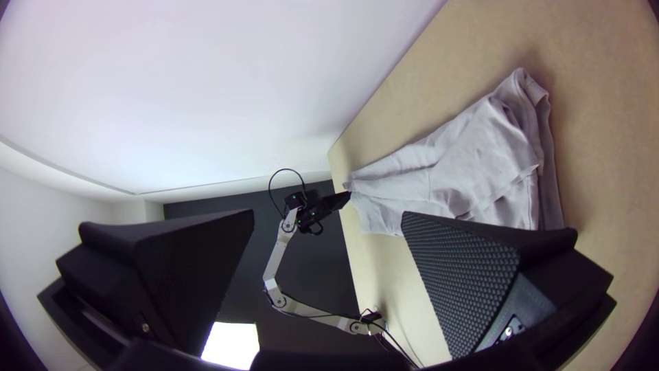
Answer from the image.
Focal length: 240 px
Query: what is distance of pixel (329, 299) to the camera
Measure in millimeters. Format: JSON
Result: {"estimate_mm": 1710}
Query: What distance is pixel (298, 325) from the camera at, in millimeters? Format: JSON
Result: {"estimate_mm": 1563}
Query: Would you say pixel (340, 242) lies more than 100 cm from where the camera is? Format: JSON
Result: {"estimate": true}
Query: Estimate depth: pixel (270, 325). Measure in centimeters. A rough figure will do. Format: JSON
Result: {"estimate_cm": 153}
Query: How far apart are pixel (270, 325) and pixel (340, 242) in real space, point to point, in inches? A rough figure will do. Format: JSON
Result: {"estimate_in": 37}
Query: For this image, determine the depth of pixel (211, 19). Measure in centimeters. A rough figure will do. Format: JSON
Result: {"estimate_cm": 25}
